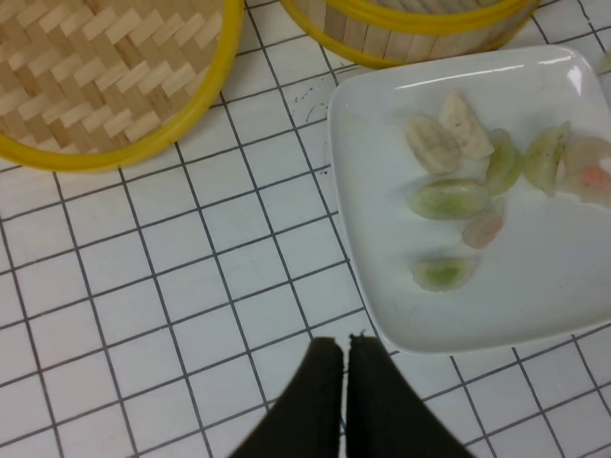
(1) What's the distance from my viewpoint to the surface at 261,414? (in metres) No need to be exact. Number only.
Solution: 0.41
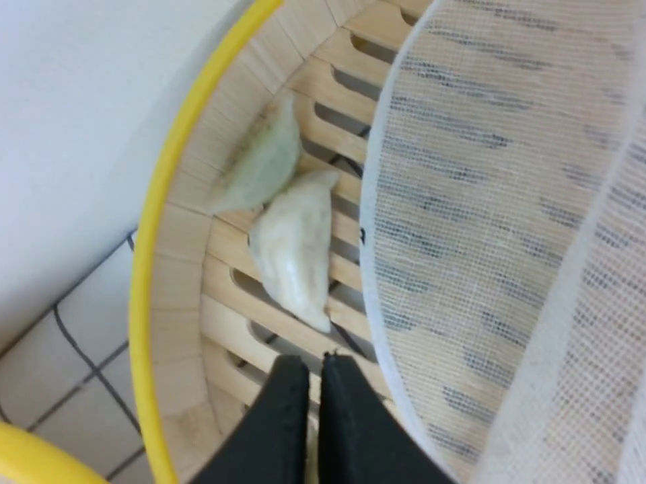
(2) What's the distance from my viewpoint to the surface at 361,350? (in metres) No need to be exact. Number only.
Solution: 0.23
